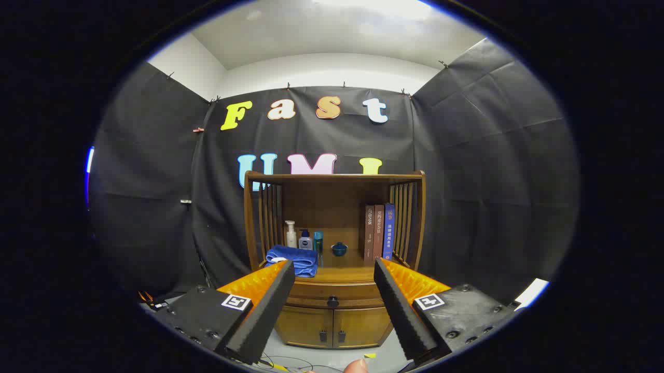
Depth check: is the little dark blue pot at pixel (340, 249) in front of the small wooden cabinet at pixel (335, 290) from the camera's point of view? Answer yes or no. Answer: no
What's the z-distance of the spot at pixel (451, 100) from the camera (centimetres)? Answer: Estimated at 77.8 cm.
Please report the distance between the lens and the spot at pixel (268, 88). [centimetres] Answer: The depth is 125.6 cm.
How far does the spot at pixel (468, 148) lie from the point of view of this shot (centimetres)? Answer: About 72.6 cm from the camera.
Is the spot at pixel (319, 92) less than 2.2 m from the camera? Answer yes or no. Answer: yes
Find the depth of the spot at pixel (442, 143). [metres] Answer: It's about 0.968 m away.
